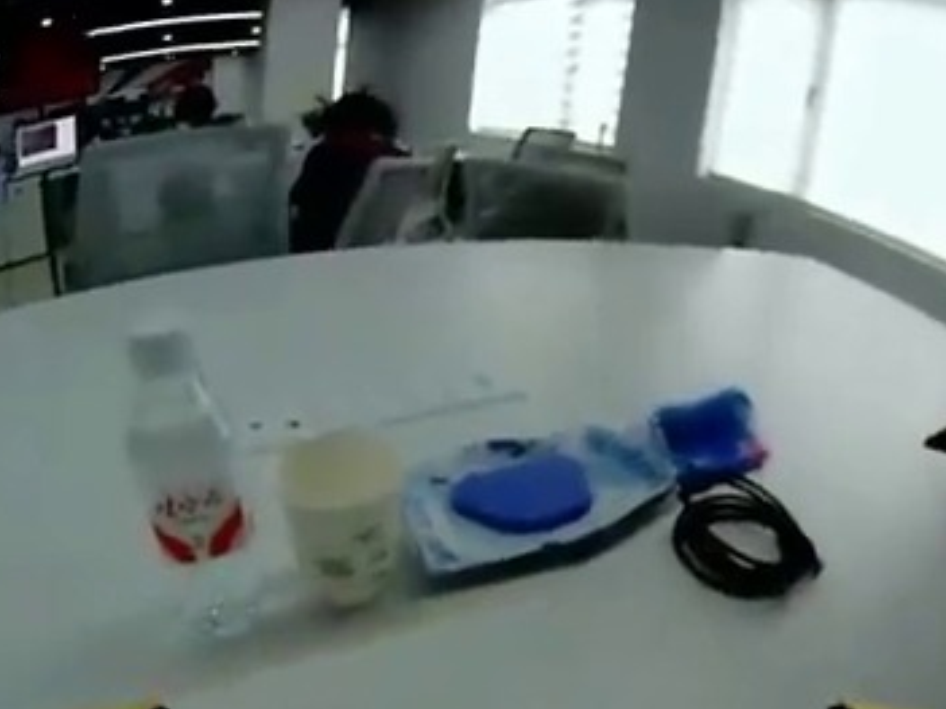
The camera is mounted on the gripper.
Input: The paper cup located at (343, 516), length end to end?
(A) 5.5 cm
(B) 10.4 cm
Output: (B) 10.4 cm
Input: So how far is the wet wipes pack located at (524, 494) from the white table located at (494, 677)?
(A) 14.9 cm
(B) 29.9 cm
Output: (A) 14.9 cm
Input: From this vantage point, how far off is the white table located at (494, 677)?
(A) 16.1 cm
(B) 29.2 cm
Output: (B) 29.2 cm
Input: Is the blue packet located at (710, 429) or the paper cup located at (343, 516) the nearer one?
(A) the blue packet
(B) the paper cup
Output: (B) the paper cup
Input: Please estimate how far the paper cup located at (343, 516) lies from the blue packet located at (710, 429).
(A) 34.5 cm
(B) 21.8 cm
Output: (A) 34.5 cm
